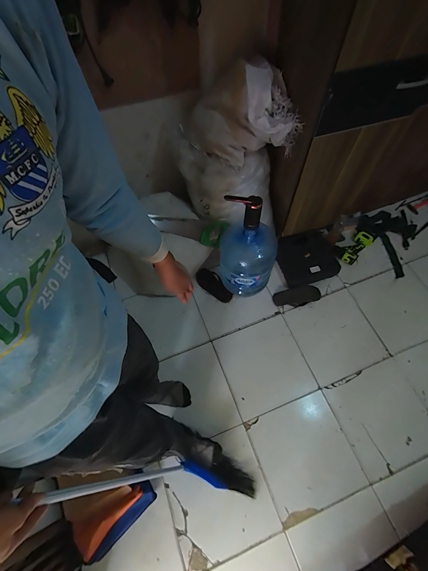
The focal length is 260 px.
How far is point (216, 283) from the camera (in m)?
1.440
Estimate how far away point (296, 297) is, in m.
1.396
